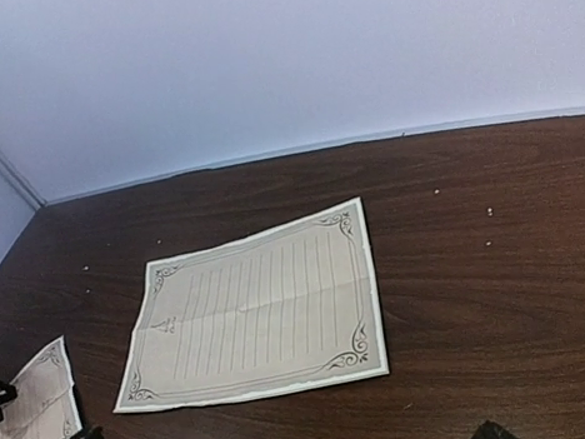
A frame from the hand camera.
how far the spot at column 474, row 332 from the spot at column 290, row 14
A: 17 cm
B: 36 cm
C: 8 cm

B

i need the depth for the spot at column 478, row 210
A: 17 cm
B: 4 cm
C: 8 cm
D: 35 cm

D

How far from the camera would you say the spot at column 15, row 49 is?
A: 56 cm
B: 24 cm
C: 36 cm

A

Checking: how far is the spot at column 540, row 373 from my camera right now?
A: 23 cm
B: 45 cm

A

Is it the spot at column 135, row 48 or the spot at column 290, row 14 that's closer to the camera?
A: the spot at column 290, row 14
B: the spot at column 135, row 48

A

